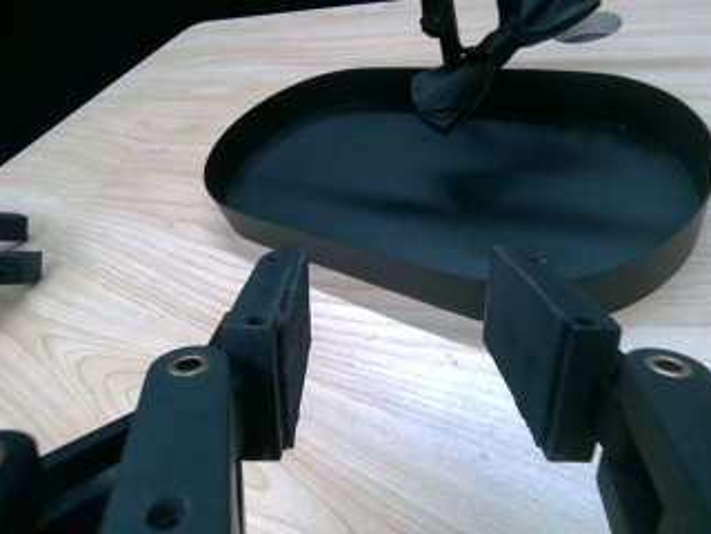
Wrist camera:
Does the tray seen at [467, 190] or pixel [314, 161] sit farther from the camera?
Pixel [314, 161]
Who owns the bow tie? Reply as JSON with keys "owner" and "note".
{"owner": null, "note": "can't tell from the photo"}
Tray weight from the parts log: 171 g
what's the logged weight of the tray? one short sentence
The tray's logged weight is 171 g.
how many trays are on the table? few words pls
Just one tray
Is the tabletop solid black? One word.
No
